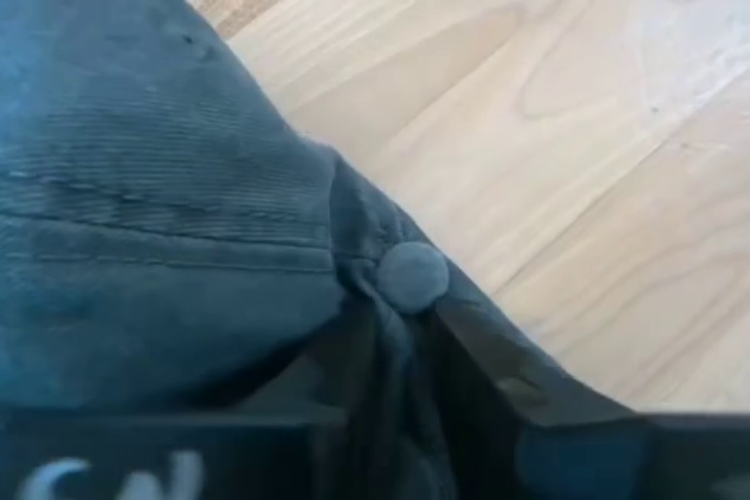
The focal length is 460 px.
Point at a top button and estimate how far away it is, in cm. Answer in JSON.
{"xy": [413, 272], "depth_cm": 9.1}
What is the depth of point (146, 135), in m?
0.078
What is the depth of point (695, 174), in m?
0.097
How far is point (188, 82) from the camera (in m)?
0.084
